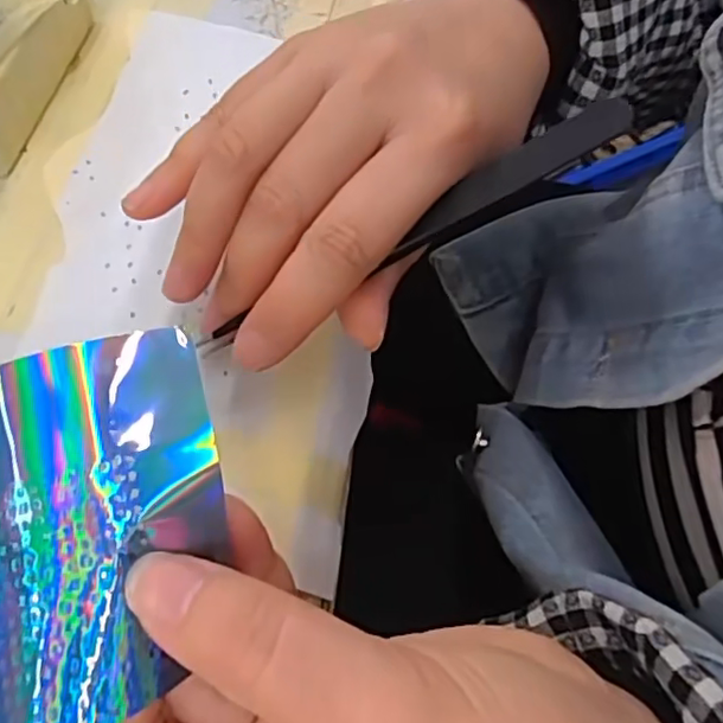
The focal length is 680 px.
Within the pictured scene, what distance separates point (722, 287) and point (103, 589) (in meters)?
0.21

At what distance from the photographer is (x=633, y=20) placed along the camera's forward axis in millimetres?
225

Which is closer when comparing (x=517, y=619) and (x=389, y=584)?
(x=517, y=619)

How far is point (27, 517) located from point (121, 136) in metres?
0.14

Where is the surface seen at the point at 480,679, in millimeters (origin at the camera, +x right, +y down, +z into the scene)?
(21, 58, 138)

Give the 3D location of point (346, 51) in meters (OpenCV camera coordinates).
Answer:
(-0.004, -0.082, 0.171)

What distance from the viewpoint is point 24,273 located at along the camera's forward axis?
0.684ft

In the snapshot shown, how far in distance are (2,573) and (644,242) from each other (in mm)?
230

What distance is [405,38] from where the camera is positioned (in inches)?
6.76

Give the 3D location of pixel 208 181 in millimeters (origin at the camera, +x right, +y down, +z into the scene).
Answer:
(-41, -48, 175)

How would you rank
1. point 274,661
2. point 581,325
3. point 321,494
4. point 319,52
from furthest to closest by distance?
1. point 581,325
2. point 321,494
3. point 319,52
4. point 274,661

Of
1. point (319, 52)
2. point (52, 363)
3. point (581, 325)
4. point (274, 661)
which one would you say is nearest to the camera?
point (274, 661)

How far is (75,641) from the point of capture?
5.44 inches

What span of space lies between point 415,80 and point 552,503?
0.649 ft

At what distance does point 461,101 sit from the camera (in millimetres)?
167

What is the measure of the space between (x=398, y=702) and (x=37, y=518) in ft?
0.26

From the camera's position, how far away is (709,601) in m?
0.22

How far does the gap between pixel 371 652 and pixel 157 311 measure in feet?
0.40

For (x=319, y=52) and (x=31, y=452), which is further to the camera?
(x=319, y=52)

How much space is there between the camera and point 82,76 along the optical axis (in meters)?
0.23

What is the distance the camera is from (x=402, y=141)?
0.17m

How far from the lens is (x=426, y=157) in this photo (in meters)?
0.17
